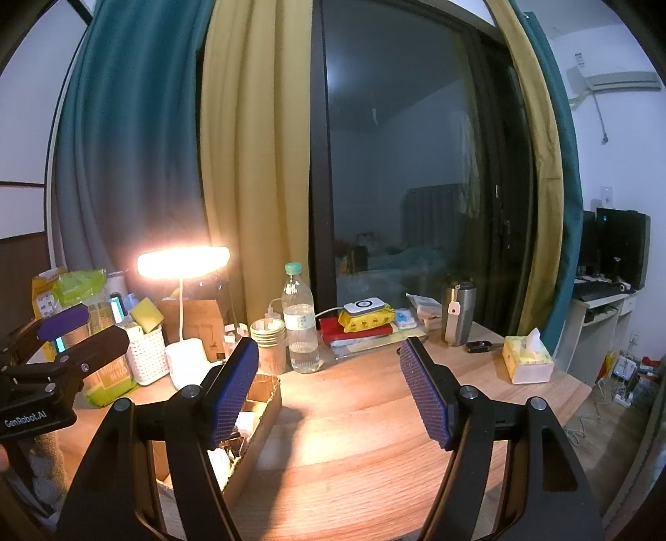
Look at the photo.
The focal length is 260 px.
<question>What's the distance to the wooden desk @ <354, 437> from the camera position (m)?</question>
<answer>0.333</answer>
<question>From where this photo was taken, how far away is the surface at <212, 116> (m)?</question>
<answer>0.482</answer>
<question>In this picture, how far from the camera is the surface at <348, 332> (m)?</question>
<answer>0.621</answer>
